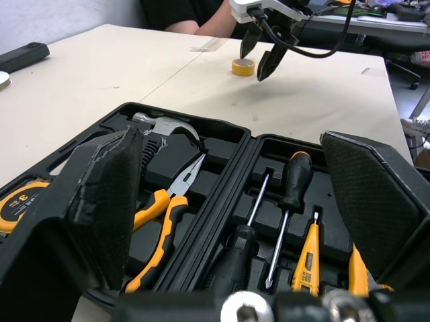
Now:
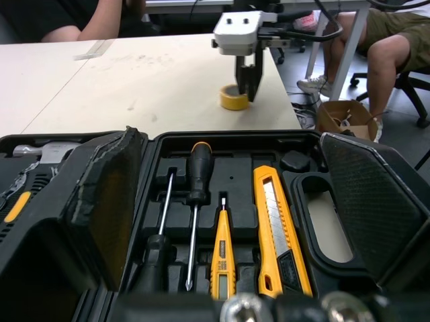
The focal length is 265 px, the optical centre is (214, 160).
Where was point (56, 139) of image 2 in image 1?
[168, 114]
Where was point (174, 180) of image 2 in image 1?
[269, 181]
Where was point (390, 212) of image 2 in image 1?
on the gripper
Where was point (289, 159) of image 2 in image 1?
hidden
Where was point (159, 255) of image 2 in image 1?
[246, 245]
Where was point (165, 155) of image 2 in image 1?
[263, 155]
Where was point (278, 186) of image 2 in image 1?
hidden
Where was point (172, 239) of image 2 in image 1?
[259, 235]
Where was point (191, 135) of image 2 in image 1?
[293, 143]
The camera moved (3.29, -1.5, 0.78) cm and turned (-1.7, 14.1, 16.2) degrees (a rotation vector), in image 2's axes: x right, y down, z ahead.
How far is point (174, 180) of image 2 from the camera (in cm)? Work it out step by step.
In image 1: (269, 181)
Lens distortion: small
Corrected for the turn = (269, 181) rotated by (1.7, -14.1, -16.2) degrees = (206, 166)
Disparity in x = 206 - 174 = 32 px
Pixels from centre = 206 - 214 = -8 px
Depth = (focal length × move right - pixels from centre × move ahead) / disparity = (265 × 3.29 - (-8) × 0.78) / 32 = (871.85 - (-6.24)) / 32 = 878.09 / 32 = 27.4 cm
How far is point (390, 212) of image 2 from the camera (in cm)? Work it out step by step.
In image 1: it moves with the camera, so can't triangulate
Estimated depth ≈ 6.4 cm
